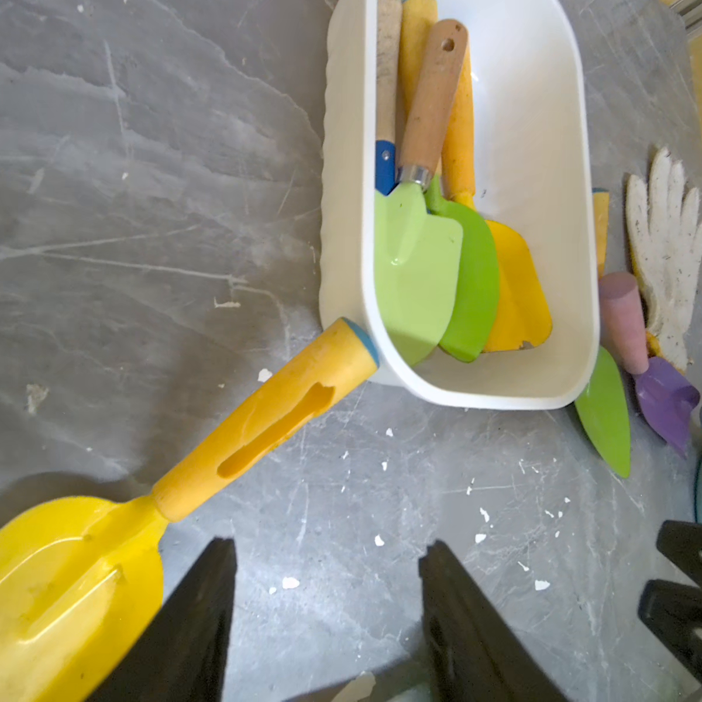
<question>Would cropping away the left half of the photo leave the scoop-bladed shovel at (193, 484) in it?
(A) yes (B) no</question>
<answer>(B)</answer>
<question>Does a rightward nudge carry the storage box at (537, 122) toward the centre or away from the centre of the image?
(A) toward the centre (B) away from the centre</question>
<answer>(B)</answer>
